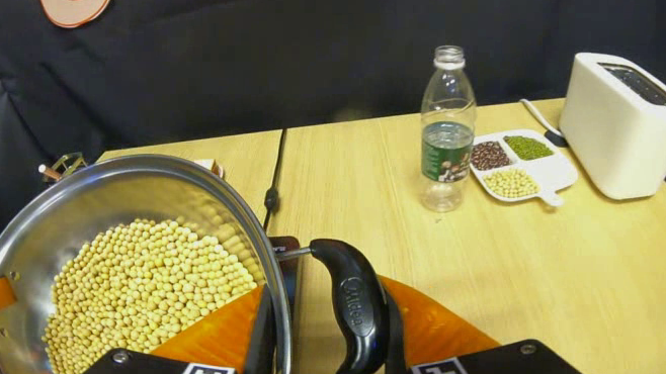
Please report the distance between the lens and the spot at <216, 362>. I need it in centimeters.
about 8.1 centimeters
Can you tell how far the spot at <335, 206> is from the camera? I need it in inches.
about 16.9 inches
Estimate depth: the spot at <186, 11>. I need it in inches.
about 18.6 inches
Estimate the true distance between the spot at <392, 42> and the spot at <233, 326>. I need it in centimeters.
about 60.1 centimeters
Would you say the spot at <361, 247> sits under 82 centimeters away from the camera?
yep
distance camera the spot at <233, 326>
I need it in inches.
about 4.1 inches
